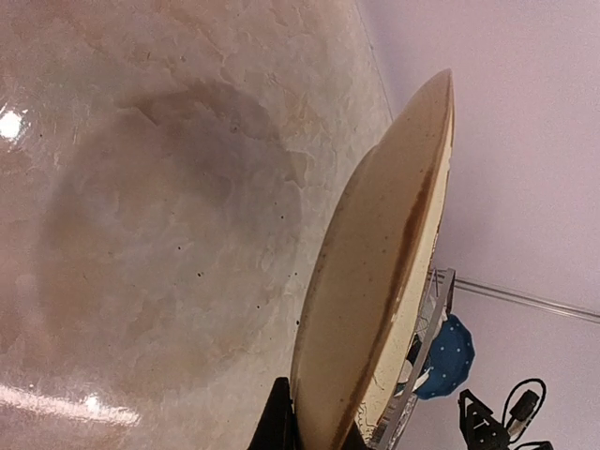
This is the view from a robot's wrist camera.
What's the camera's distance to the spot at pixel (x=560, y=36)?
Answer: Its depth is about 225 millimeters.
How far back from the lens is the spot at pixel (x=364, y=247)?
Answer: Close to 66 millimeters.
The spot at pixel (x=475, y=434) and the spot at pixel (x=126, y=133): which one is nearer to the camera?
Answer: Pretty sure it's the spot at pixel (x=126, y=133).
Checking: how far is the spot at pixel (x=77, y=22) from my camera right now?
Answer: I'd say 103 millimeters.
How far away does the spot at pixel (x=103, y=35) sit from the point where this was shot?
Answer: Close to 116 millimeters.
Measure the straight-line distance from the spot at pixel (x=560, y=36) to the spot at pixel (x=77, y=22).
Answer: Estimated: 397 millimeters.
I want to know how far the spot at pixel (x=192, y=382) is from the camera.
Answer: Somewhere near 215 millimeters.
